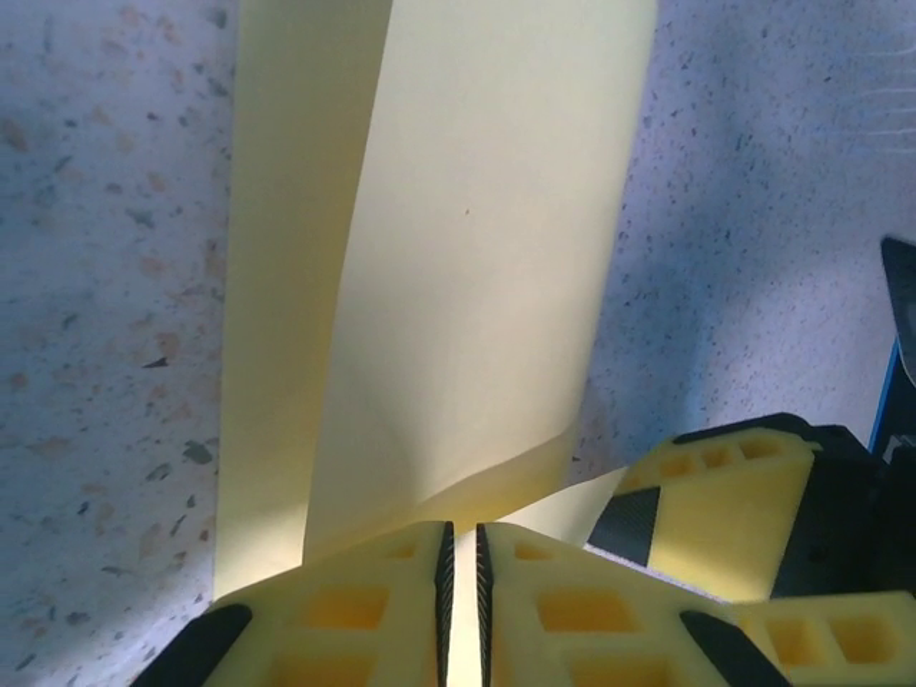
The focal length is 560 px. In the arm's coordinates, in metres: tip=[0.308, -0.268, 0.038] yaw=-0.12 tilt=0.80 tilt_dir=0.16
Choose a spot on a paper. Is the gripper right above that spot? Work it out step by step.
Paper: pixel (473, 258)
Spot straight below the gripper: (379, 492)
Gap right in the image ≈ 0.026 m
Gap up in the image ≈ 0.043 m
Image right, in the arm's axes = (cos(yaw), sin(yaw)) = (cos(-0.12), sin(-0.12)) = (0.993, -0.120)
Image up, in the arm's axes = (-sin(yaw), cos(yaw)) = (0.120, 0.993)
Move = gap right × image right + gap up × image up = 0.026 × (0.993, -0.120) + 0.043 × (0.120, 0.993) = (0.031, 0.040) m
Target = tip + move = (0.308, -0.268) + (0.031, 0.040) = (0.339, -0.228) m
Distance to move = √(0.031² + 0.040²) = 0.051 m
Lined up (within 0.02 m)? 0.051 ≥ 0.02, so no
